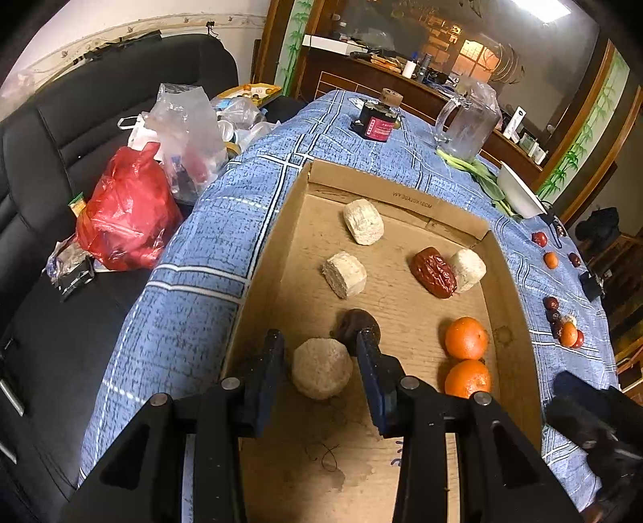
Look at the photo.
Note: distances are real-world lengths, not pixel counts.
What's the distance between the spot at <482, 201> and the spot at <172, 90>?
Roughly 77.3 centimetres in a straight line.

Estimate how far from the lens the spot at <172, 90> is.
44.3 centimetres.

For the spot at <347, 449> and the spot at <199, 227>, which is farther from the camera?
The spot at <199, 227> is the more distant one.

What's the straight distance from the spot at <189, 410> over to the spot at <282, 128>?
Roughly 31.3 centimetres in a straight line.

